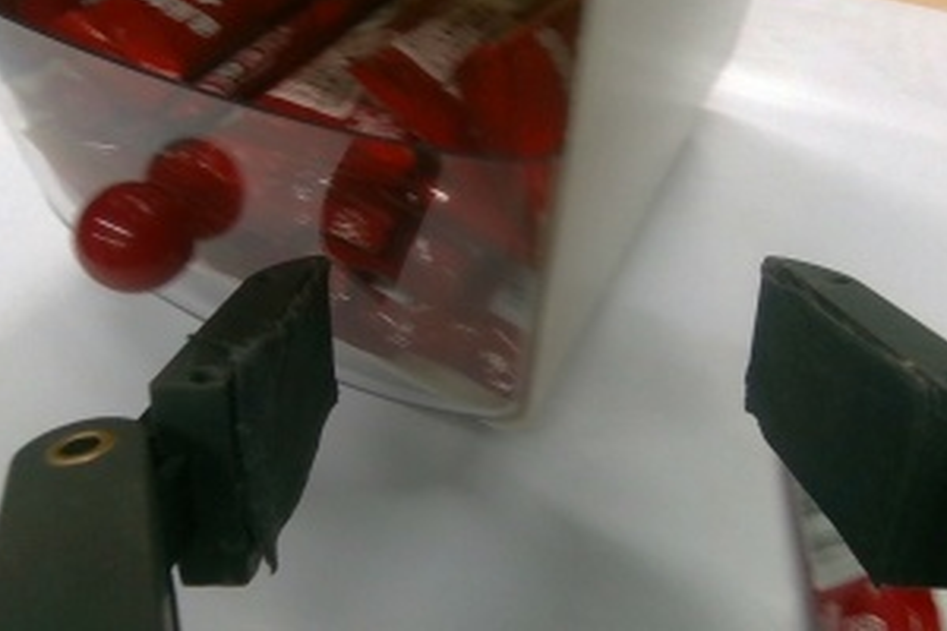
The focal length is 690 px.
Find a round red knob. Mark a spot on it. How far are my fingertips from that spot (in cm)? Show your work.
Where the fingertips would meet: pixel (533, 292), depth ≈ 11.2 cm
Round red knob: pixel (134, 238), depth ≈ 10.1 cm
Forward = object depth - fingertip depth = 10.1 - 11.2 = -1.1 cm
Right of the fingertips ≈ -6.0 cm
Down from the fingertips ≈ -0.9 cm
Total distance = √(forward² + right² + down²) = √((-1.1)² + (-6.0)² + (-0.9)²) = 6.2 cm
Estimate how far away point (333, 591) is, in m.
0.122
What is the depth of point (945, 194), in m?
0.206
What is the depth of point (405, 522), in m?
0.131
